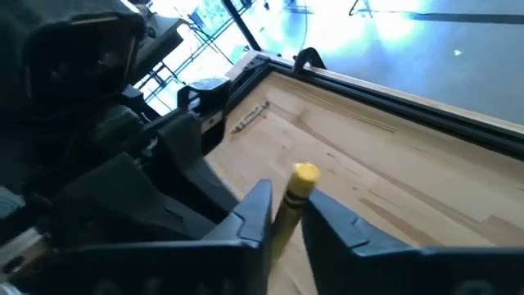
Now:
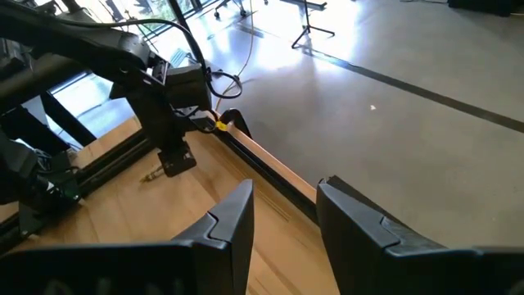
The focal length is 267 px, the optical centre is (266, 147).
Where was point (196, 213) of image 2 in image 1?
[290, 147]
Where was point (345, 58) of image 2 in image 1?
[413, 8]
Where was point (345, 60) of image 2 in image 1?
[412, 11]
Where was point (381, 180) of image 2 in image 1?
hidden
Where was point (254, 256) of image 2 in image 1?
[362, 171]
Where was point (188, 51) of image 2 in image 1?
[245, 43]
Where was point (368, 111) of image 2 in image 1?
[450, 58]
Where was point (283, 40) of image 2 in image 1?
[339, 10]
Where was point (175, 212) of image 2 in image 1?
[269, 151]
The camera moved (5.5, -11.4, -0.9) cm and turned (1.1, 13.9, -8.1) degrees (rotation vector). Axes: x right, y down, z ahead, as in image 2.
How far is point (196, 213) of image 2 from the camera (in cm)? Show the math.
In image 1: (290, 147)
Lens distortion: small
Without the rotation = (290, 147) rotated by (-1.1, -13.9, 8.1) degrees = (224, 151)
Parallax in y = 151 - 213 = -62 px
Pixels from centre = 151 - 147 = 4 px
Depth = (focal length * move down - pixels from centre * move ahead) / parallax = (267 * (-11.4) - 4 * (-0.9)) / (-62) = (-3043.8 - (-3.6)) / (-62) = -3040.2 / (-62) = 49.0 cm
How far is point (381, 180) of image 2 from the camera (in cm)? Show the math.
In image 1: hidden, so can't triangulate
Depth by eye: about 137.6 cm
